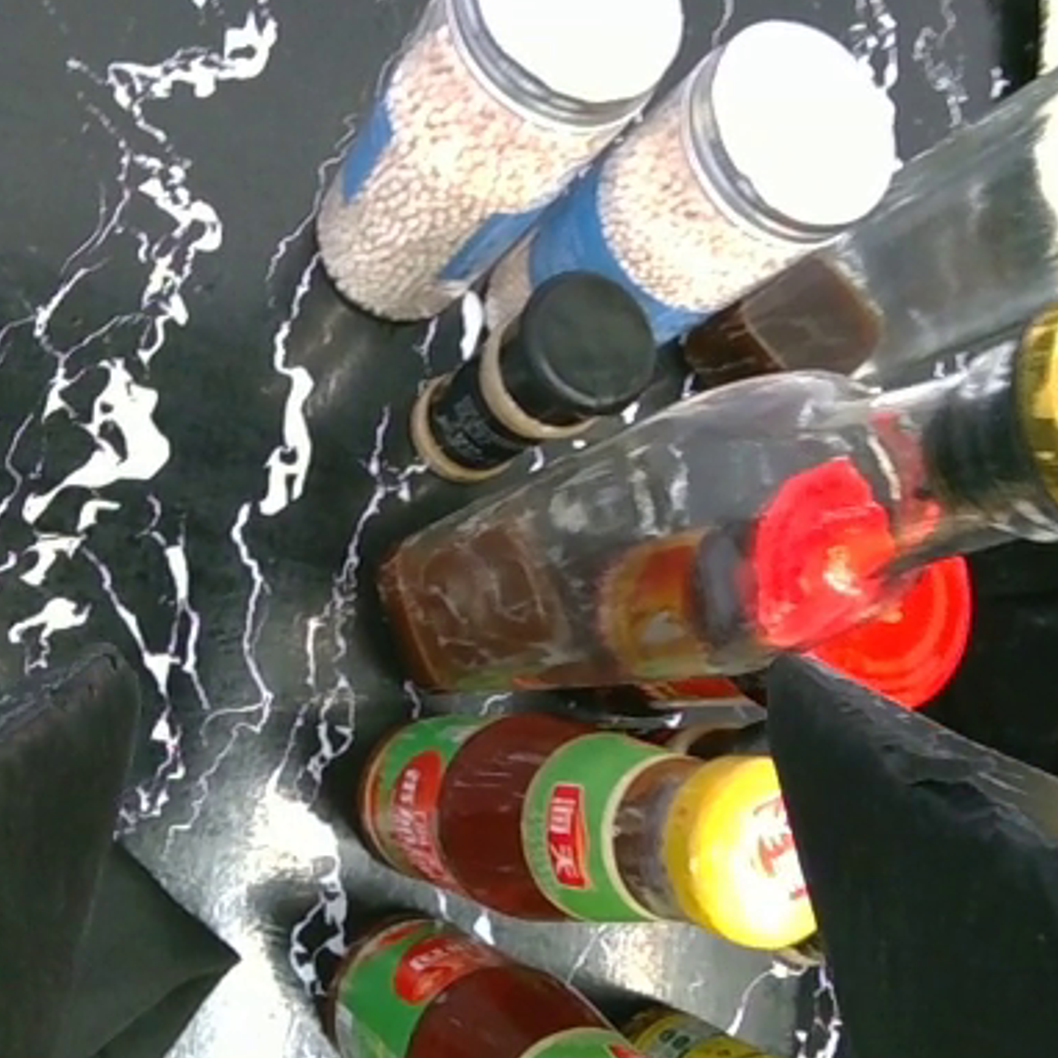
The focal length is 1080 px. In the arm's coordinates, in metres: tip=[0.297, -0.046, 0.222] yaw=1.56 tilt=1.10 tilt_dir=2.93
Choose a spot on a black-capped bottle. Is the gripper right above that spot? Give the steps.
Black-capped bottle: at (552, 358)
Where the gripper would land: (217, 715)
Gap right in the image ≈ 0.067 m
Gap up in the image ≈ 0.093 m
Image right, in the arm's axes = (cos(yaw), sin(yaw)) = (cos(1.56), sin(1.56)) = (0.011, 1.000)
Image up, in the arm's axes = (-sin(yaw), cos(yaw)) = (-1.000, 0.011)
Move = gap right · image right + gap up · image up = 0.067 · (0.011, 1.000) + 0.093 · (-1.000, 0.011) = (-0.092, 0.068) m
Target = tip + move = (0.297, -0.046) + (-0.092, 0.068) = (0.205, 0.022) m
Distance to move = √((-0.092)² + 0.068²) = 0.114 m
Lined up (within 0.02 m)? 0.114 ≥ 0.02, so no
